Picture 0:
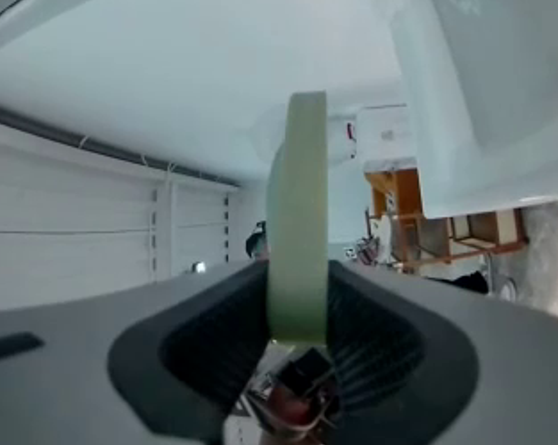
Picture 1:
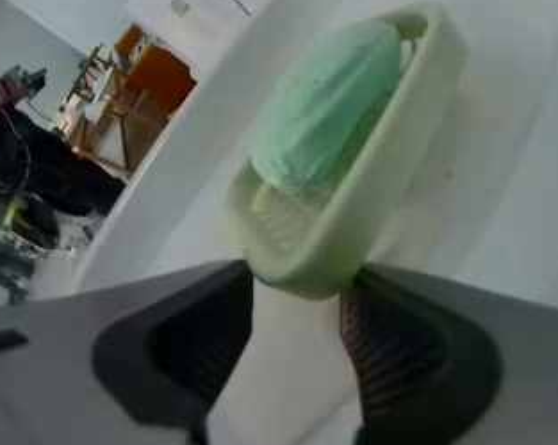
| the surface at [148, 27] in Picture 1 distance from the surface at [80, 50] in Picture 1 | 9.5 ft |
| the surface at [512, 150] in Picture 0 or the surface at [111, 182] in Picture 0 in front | The surface at [512, 150] in Picture 0 |
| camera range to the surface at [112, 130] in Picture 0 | 5.2 ft |
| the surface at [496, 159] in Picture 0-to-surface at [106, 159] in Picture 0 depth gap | 5.6 ft |
